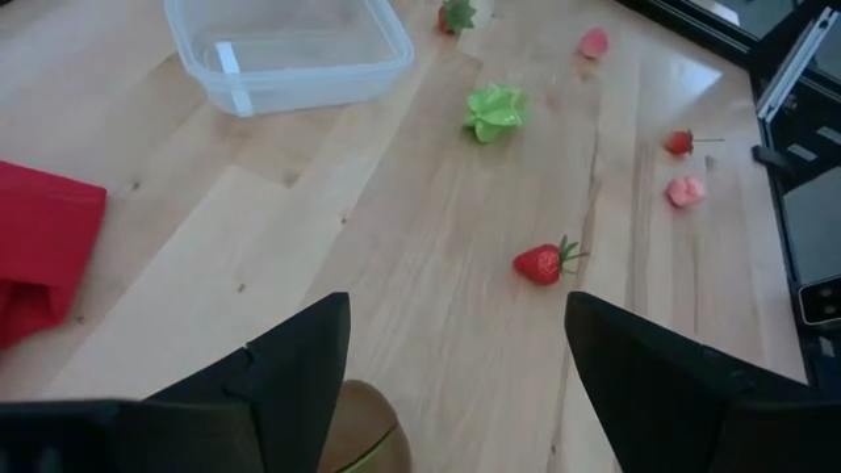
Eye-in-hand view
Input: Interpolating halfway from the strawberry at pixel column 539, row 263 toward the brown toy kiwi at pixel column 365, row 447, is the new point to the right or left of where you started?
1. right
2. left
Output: 2
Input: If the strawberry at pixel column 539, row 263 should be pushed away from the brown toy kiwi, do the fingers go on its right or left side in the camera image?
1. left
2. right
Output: 1
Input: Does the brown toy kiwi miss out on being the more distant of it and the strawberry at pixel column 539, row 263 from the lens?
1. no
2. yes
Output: 2
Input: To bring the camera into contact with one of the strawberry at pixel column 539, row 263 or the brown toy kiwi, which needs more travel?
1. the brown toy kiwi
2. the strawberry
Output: 2
